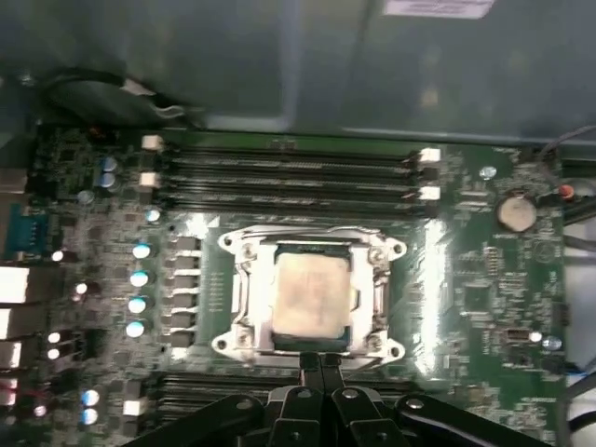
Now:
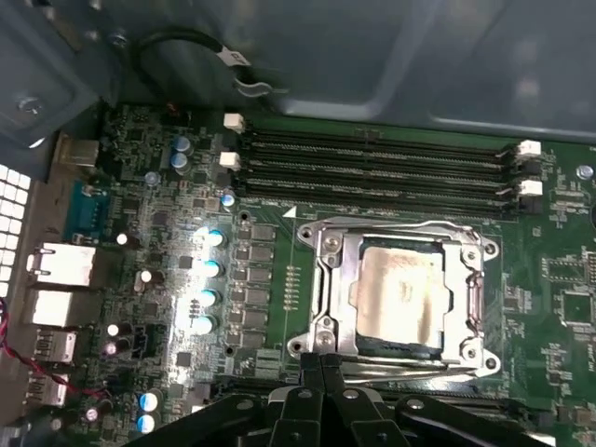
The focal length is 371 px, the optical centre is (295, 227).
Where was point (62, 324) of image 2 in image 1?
[4, 337]
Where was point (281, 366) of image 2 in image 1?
[209, 361]
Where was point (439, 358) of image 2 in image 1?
[346, 349]
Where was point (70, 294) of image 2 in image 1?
[9, 310]
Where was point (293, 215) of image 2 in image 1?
[217, 225]
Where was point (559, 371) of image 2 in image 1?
[457, 355]
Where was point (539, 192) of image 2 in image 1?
[436, 197]
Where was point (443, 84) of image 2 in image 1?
[337, 103]
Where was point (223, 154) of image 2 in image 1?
[143, 174]
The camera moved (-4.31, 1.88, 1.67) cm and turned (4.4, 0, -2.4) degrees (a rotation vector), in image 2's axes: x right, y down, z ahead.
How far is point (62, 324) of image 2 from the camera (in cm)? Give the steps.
Match in image 1: (4, 337)
Lens distortion: small
Corrected for the turn = (4, 337) rotated by (-4.4, 0, 2.4) degrees = (-8, 356)
Disparity in x = -8 - 62 = -70 px
Pixels from centre = -8 - 295 = -303 px
Depth = (focal length * move right - pixels from centre * move ahead) / disparity = (371 * (-4.31) - (-303) * 1.67) / (-70) = (-1599.01 - (-506.01)) / (-70) = -1093 / (-70) = 15.6 cm
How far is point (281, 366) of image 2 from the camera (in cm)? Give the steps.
Match in image 1: (209, 361)
Lens distortion: small
Corrected for the turn = (209, 361) rotated by (-4.4, 0, 2.4) degrees = (200, 390)
Disparity in x = 200 - 281 = -81 px
Pixels from centre = 200 - 295 = -95 px
Depth = (focal length * move right - pixels from centre * move ahead) / disparity = (371 * (-4.31) - (-95) * 1.67) / (-81) = (-1599.01 - (-158.65)) / (-81) = -1440.36 / (-81) = 17.8 cm
